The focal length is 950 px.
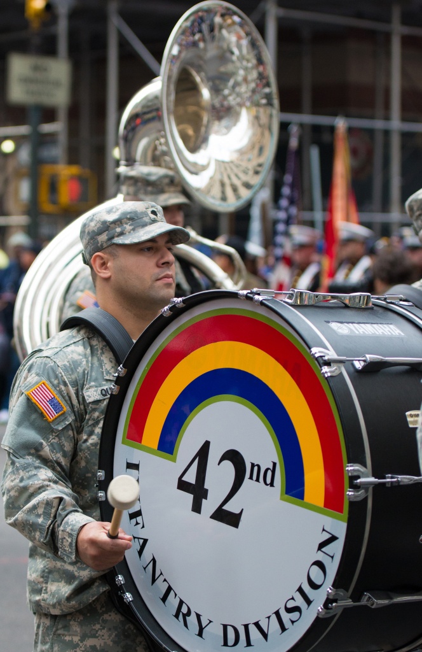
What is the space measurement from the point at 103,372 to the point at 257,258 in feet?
29.5

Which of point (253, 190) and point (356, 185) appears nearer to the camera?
point (253, 190)

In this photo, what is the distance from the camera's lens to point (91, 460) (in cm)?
243

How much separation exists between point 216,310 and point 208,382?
166 millimetres

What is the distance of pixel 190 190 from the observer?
13.3 ft

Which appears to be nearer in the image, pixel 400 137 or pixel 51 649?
pixel 51 649

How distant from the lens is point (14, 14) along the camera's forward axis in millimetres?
18078

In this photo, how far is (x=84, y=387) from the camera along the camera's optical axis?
95.6 inches

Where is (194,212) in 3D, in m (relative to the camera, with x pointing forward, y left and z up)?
(17.08, 0.29, 2.04)

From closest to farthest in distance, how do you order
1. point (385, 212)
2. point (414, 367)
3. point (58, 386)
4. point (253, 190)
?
point (414, 367) < point (58, 386) < point (253, 190) < point (385, 212)

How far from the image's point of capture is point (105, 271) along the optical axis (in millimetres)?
2555

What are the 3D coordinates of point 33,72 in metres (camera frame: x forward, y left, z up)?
(10.27, 1.93, 2.75)

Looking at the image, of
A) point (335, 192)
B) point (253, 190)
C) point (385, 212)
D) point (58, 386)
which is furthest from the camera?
point (385, 212)

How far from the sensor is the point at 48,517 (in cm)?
220

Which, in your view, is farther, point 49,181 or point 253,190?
point 49,181

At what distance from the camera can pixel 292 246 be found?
10.1m

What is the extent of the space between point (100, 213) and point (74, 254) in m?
1.91

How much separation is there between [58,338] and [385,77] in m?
15.6

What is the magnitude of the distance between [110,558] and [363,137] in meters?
15.4

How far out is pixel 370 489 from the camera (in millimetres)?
1826

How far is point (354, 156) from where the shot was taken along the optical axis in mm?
16797

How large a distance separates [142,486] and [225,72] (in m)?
2.79

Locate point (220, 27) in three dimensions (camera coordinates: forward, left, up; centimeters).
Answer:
(444, -4, 140)
